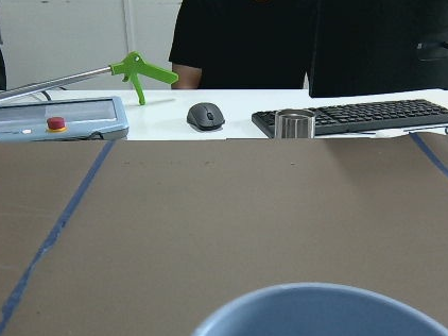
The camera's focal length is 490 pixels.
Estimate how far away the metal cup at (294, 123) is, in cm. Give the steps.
Real size: about 5.5 cm
Endpoints: (275, 123), (314, 123)
Size in pixels = 314 - 275 = 39 px
Distance from the camera = focal length * real size / size in pixels = 490 * 5.5 / 39 = 69.1 cm
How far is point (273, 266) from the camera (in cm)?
38.3
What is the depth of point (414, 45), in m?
0.729
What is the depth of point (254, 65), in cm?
145.2
